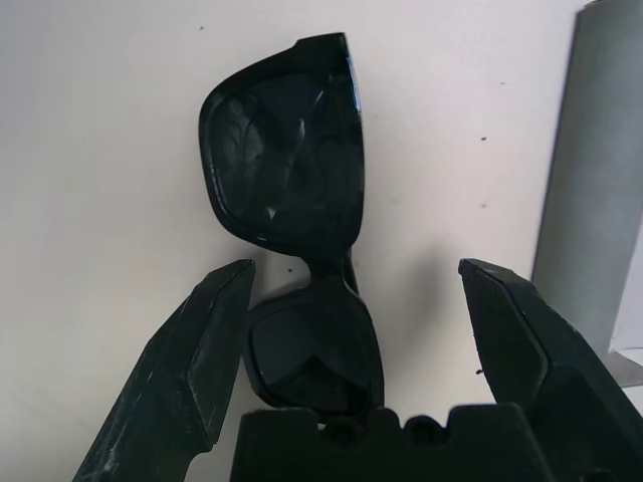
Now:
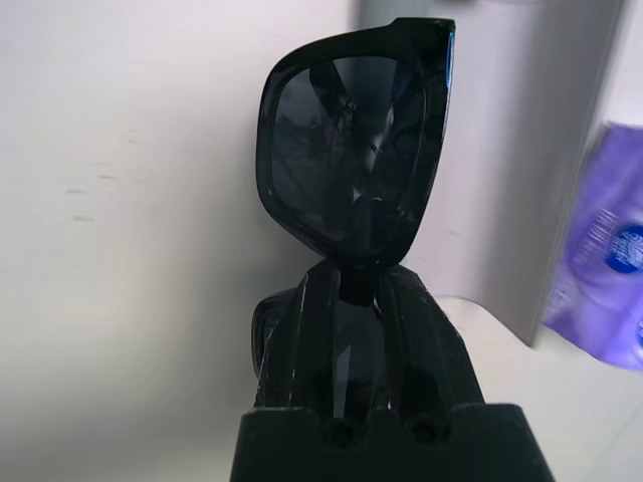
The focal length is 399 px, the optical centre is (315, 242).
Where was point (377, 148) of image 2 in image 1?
moved
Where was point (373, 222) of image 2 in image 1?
moved
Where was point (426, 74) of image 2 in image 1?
on the gripper
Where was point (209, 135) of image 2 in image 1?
[418, 189]
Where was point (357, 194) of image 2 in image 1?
moved
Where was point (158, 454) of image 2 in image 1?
out of view
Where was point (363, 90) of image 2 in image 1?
moved
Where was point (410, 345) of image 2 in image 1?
on the gripper
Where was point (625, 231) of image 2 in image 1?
out of view
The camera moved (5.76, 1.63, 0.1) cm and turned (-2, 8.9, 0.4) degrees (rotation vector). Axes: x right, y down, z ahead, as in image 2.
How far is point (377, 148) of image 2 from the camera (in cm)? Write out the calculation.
Match in image 1: it moved, so can't triangulate
Depth ≈ 11.1 cm
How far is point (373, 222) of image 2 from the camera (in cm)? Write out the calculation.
Match in image 1: it moved, so can't triangulate
Depth ≈ 11.5 cm
